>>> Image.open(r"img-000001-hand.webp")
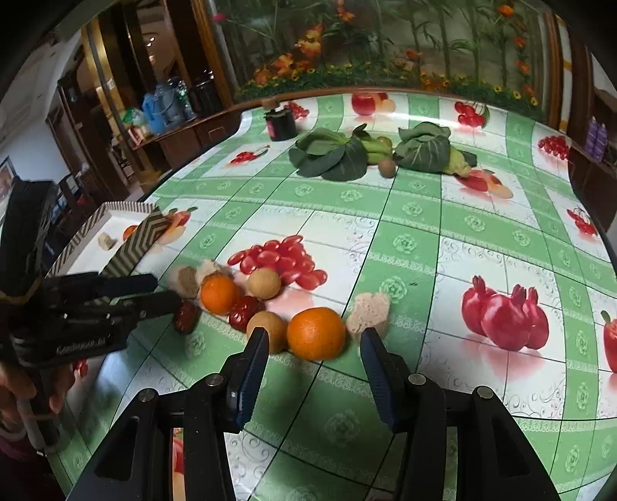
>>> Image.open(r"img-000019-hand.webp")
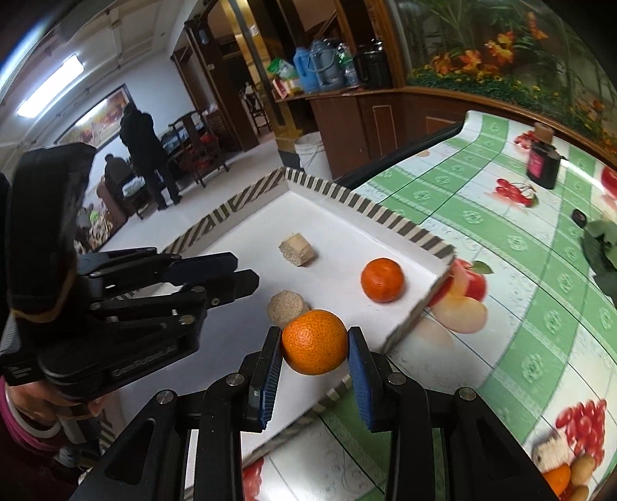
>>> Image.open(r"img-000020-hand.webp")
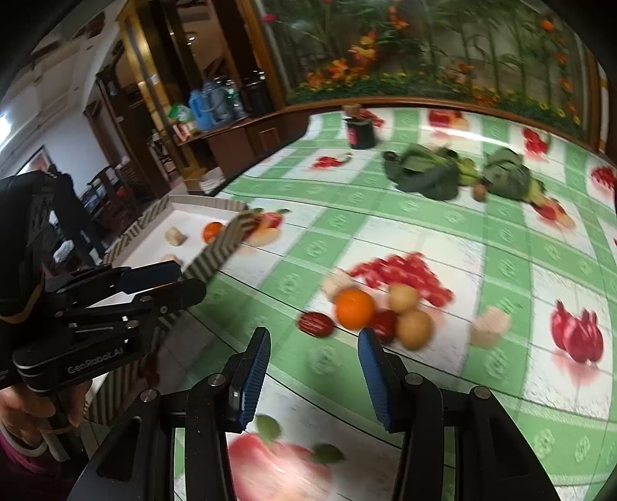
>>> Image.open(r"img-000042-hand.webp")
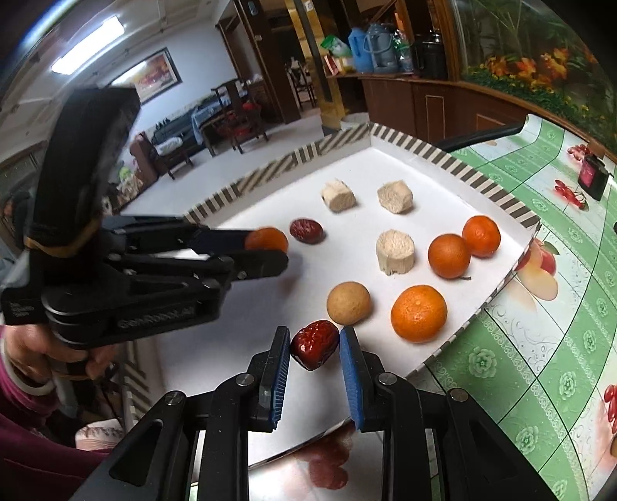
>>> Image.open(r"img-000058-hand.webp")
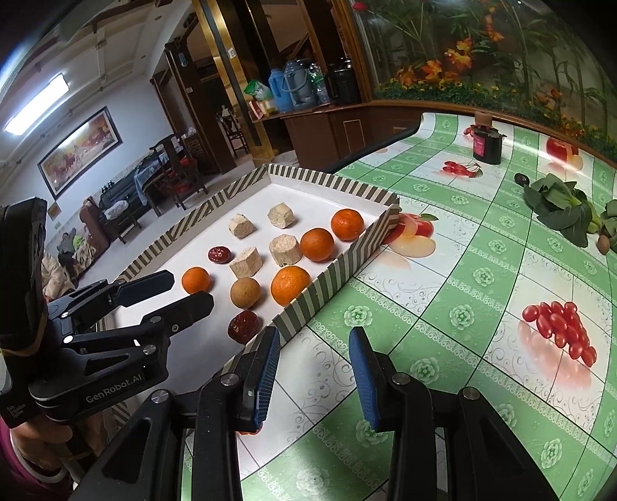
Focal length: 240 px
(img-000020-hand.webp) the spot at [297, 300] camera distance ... 21.1 centimeters.
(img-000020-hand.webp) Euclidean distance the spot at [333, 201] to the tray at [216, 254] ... 16.3 centimeters.
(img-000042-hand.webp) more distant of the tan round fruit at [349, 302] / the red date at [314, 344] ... The tan round fruit.
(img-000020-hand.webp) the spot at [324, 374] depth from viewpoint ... 16.0 centimeters.
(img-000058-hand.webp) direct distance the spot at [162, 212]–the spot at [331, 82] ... 303.9 centimeters.
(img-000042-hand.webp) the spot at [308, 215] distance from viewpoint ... 21.7 centimeters.
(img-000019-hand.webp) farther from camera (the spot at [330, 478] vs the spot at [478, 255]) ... The spot at [478, 255].
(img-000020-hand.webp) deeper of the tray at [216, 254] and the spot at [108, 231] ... The spot at [108, 231].
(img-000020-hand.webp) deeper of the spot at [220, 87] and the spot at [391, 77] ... The spot at [220, 87].
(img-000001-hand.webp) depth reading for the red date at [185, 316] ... 16.9 centimeters.
